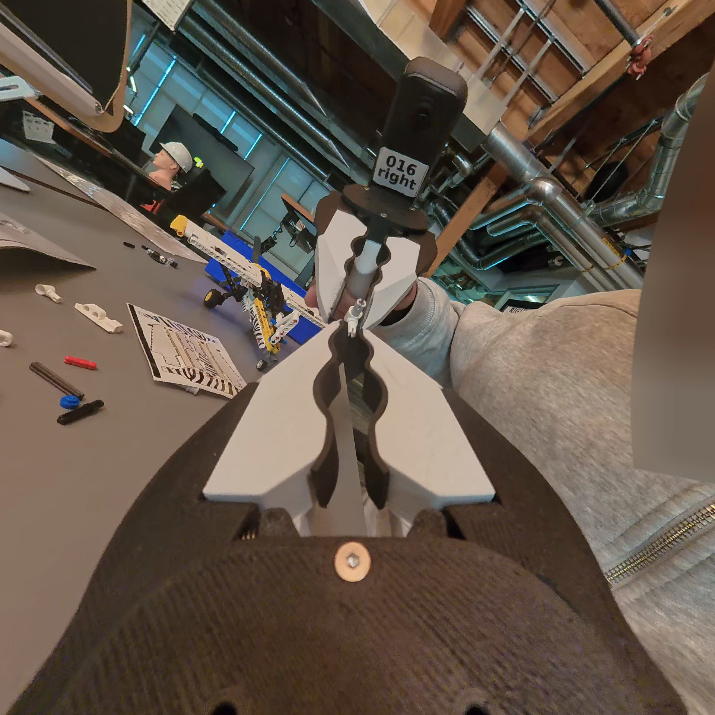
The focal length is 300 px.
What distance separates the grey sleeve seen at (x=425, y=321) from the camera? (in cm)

Maybe 35.7 cm.

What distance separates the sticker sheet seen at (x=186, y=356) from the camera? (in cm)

Maybe 28.6 cm.

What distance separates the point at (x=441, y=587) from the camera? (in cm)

Maybe 4.7 cm.

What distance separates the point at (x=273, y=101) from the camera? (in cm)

Maybe 472.4 cm.

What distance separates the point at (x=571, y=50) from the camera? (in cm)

Maybe 224.7 cm.

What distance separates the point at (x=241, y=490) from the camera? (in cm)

Maybe 6.5 cm.

